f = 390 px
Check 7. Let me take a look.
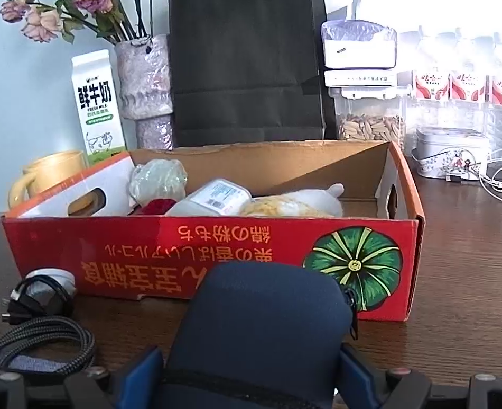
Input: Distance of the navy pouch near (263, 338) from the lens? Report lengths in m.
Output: 0.122
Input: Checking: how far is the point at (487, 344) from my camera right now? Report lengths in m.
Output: 0.199
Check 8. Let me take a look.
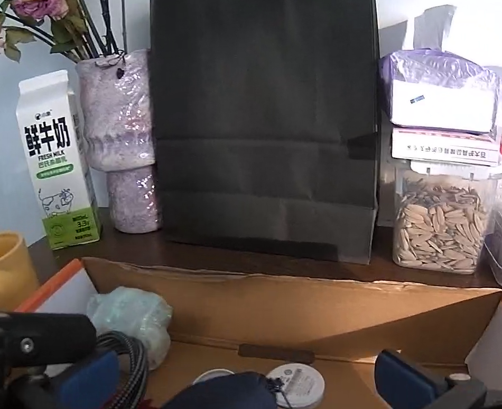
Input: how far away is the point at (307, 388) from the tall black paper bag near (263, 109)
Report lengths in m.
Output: 0.279
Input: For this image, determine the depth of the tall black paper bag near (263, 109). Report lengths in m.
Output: 0.406
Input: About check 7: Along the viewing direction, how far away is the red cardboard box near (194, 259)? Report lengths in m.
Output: 0.251
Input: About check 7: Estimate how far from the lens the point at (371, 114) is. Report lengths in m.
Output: 0.544
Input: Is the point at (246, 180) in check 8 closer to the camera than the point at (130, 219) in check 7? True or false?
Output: false
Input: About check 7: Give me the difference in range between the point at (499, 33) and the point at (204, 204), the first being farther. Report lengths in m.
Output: 0.232
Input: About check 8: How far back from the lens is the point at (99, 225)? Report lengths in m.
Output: 0.523
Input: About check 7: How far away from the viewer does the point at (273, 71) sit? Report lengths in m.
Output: 0.584
